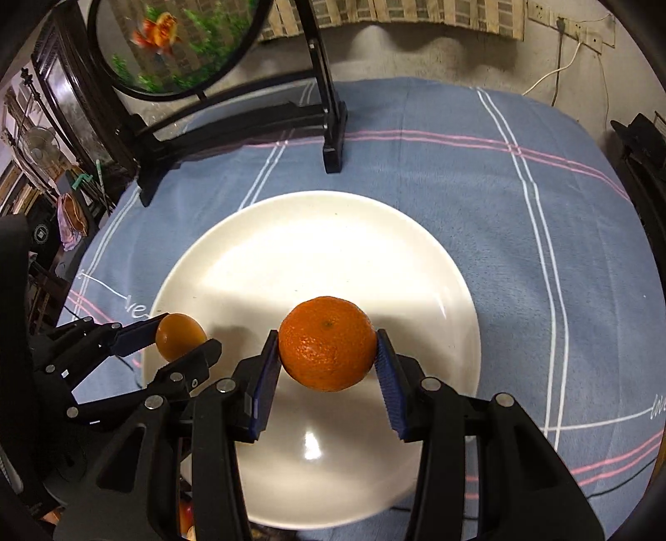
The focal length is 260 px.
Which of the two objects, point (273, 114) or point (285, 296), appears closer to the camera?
point (285, 296)

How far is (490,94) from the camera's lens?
0.279 m

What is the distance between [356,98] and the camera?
13.60 inches

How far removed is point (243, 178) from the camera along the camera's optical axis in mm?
304

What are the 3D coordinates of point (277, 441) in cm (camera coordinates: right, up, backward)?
(-3.7, -11.9, -14.7)

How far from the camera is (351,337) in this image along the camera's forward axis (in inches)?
4.03

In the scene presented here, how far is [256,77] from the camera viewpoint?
2.523 feet

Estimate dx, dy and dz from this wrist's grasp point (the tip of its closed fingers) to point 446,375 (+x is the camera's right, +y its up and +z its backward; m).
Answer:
(0.070, -0.027, -0.006)

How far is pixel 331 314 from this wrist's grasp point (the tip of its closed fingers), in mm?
29

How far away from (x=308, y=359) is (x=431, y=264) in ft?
0.363

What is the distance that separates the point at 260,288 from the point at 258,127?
0.239 metres

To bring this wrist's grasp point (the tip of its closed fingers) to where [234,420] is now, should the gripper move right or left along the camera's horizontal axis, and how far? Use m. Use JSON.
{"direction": "left", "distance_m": 0.029}

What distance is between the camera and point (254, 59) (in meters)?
0.693

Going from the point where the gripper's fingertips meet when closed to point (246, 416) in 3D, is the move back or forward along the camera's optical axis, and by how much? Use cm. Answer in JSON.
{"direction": "back", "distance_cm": 6.5}

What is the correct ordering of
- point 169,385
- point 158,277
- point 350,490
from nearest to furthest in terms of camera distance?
point 169,385 < point 350,490 < point 158,277

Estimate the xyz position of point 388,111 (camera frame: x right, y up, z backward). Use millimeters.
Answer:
(82, 226, -303)

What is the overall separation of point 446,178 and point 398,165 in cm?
5.4

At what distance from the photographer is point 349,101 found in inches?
13.59

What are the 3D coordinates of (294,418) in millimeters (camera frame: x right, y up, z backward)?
(-24, -100, -154)

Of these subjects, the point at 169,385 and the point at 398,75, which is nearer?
the point at 169,385

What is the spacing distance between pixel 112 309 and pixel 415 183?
40.3 cm

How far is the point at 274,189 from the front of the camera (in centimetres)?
28.2

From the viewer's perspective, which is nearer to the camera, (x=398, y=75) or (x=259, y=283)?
(x=259, y=283)

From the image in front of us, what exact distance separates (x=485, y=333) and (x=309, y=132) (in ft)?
1.092

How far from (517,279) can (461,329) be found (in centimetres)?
7.5

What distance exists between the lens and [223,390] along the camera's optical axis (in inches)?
2.76

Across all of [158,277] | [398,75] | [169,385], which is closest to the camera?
[169,385]
